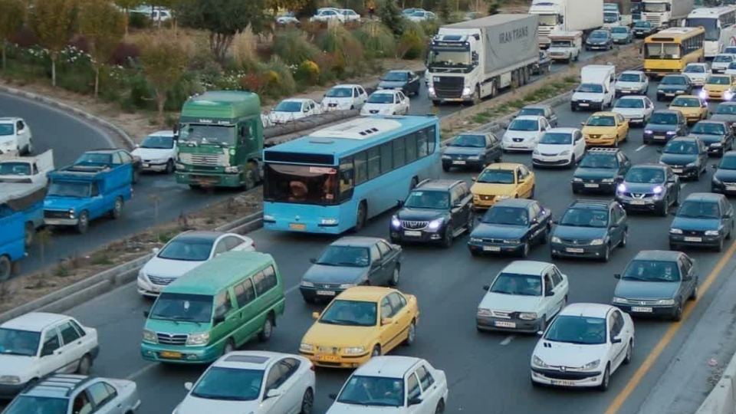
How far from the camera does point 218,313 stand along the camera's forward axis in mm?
24047

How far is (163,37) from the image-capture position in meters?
61.9

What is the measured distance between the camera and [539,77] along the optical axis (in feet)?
237

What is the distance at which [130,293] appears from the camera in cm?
3028

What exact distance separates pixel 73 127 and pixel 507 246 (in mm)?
28756

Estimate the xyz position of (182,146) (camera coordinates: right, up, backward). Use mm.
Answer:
(-5891, 1907, -41344)

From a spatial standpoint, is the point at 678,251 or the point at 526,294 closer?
the point at 526,294

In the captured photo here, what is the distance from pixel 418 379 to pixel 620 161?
22.6 metres

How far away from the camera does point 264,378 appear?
2023 cm

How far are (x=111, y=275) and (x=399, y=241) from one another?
25.3 ft

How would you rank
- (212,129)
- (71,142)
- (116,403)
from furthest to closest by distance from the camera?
(71,142) → (212,129) → (116,403)

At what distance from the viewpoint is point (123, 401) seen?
20359 mm

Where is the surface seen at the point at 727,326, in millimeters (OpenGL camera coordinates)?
(7476, -2497, -27156)

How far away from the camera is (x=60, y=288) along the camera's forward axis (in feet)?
98.5

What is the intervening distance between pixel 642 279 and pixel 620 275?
0.64 metres

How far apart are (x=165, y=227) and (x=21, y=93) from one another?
97.4ft

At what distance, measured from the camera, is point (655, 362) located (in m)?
24.6

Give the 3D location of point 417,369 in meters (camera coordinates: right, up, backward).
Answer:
(0.77, -2.54, -20.44)

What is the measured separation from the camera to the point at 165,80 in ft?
183

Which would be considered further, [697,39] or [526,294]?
[697,39]

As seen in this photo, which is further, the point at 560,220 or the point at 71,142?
the point at 71,142

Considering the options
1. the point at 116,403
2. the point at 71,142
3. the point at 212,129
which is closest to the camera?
the point at 116,403

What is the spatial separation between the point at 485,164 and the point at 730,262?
13424 millimetres
